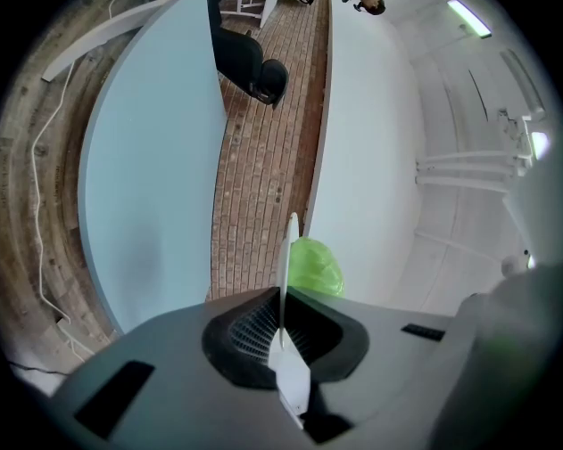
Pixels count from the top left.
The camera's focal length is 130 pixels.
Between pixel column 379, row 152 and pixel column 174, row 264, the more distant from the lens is pixel column 379, row 152.
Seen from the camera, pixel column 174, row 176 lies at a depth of 31 cm.
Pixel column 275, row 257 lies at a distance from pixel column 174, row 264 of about 74 cm.
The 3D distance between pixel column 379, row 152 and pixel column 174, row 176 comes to 139 cm.
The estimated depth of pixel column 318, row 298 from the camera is 8 cm.
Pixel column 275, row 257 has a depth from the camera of 103 cm.
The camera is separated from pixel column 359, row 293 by 125 cm.
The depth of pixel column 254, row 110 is 74 cm.
